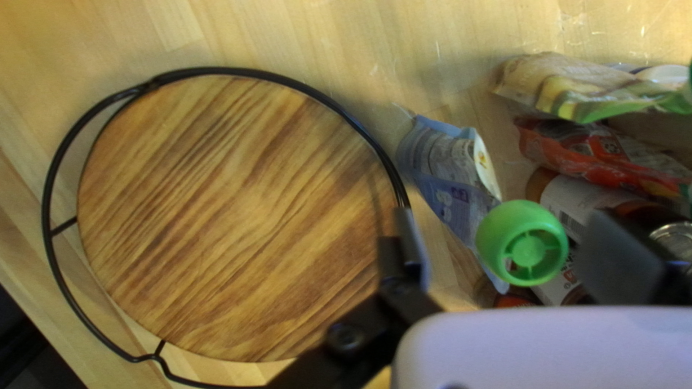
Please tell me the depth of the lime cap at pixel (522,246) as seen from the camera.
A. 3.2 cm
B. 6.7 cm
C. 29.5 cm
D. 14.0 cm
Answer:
D
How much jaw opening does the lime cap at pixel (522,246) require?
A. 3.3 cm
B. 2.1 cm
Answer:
A
